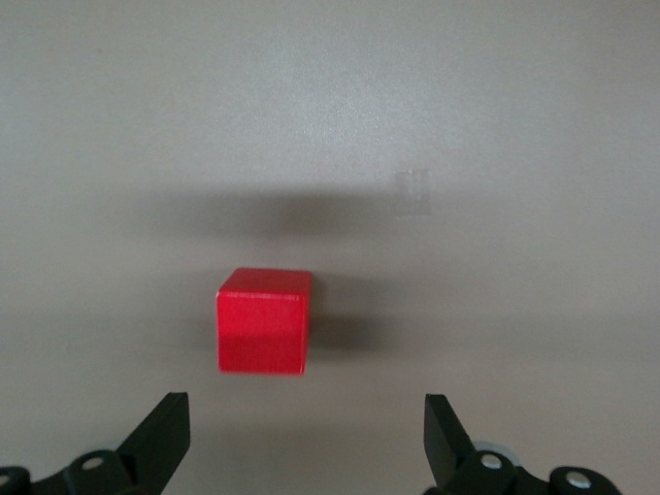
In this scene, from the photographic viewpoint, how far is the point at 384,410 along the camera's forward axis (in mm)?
287

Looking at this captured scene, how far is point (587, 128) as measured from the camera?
0.807 feet

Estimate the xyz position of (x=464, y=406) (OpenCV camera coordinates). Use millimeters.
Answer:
(95, 112, 288)

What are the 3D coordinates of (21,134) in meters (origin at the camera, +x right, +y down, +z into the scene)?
(-0.189, -0.071, 0.240)

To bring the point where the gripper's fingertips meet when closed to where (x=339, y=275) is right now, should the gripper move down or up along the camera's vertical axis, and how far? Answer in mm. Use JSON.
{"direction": "up", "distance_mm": 47}

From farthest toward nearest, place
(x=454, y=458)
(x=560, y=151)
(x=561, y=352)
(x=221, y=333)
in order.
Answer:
(x=561, y=352) → (x=560, y=151) → (x=221, y=333) → (x=454, y=458)

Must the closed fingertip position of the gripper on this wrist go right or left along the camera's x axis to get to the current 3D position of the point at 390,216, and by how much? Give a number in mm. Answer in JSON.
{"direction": "right", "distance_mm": 47}

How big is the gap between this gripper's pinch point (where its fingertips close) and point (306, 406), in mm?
131

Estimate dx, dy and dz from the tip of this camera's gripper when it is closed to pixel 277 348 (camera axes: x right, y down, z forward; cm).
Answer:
(-2.1, -0.9, 5.9)

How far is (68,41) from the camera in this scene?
22.9 cm

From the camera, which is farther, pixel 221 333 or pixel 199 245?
pixel 199 245

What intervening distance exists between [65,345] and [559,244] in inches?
13.38

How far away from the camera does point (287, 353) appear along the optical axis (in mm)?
224

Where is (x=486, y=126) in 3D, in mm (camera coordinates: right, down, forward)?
(94, -77, 245)

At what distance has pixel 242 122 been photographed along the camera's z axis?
0.241 meters

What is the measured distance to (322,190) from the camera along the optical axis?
252mm

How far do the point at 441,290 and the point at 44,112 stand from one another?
0.271 m

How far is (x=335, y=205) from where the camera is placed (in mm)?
254

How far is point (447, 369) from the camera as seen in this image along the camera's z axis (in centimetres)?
28.1

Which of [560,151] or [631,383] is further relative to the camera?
[631,383]

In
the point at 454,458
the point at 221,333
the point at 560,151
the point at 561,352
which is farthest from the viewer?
the point at 561,352

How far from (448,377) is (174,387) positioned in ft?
0.633

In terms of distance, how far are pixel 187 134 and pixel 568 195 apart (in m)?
0.243

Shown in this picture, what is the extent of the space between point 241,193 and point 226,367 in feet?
0.346

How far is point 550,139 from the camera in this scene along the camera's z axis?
24.7 cm

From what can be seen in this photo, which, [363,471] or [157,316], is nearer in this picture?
[157,316]

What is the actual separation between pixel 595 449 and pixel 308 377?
0.732 ft
